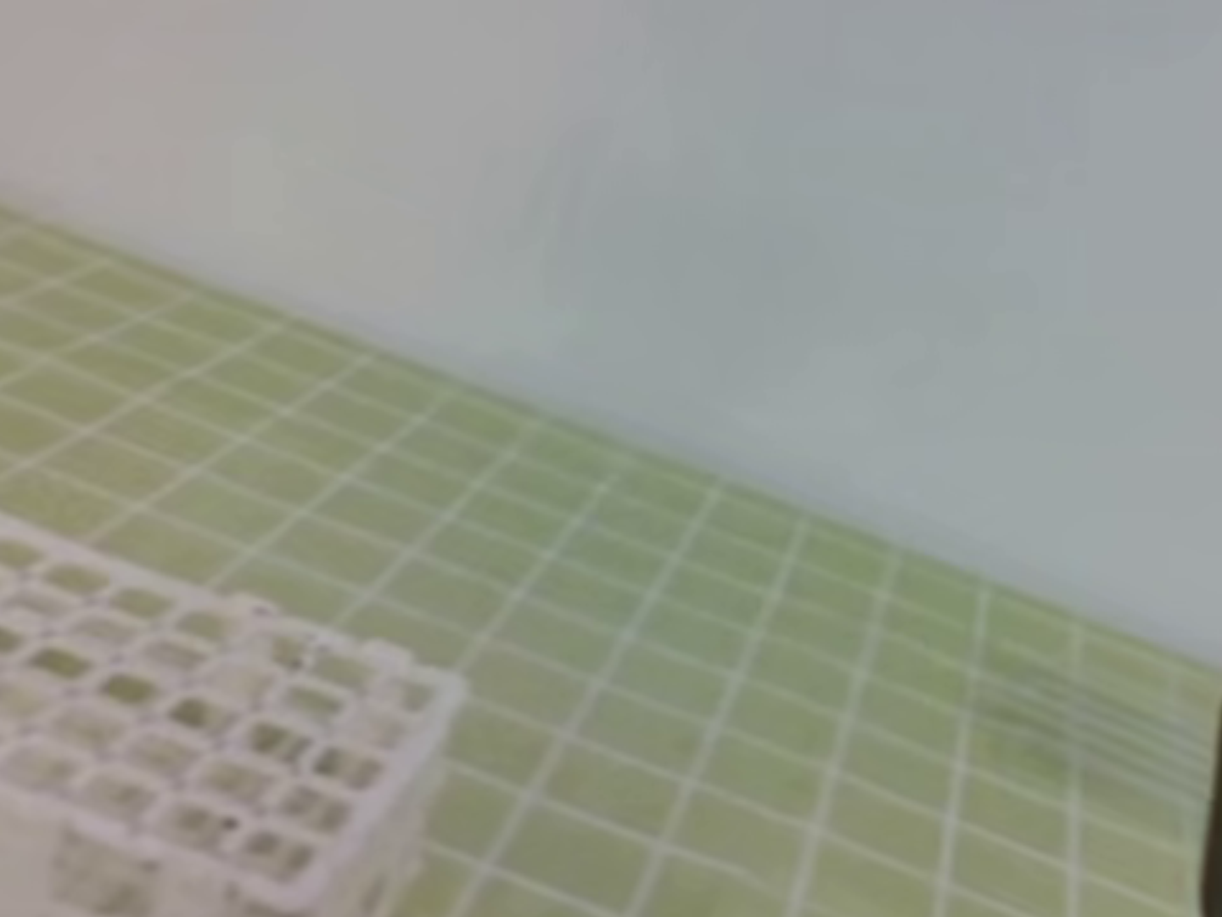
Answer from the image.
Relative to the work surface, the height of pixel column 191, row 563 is zero centimetres.
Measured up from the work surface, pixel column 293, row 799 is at seven centimetres.
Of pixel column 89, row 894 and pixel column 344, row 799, pixel column 89, row 894 is lower.
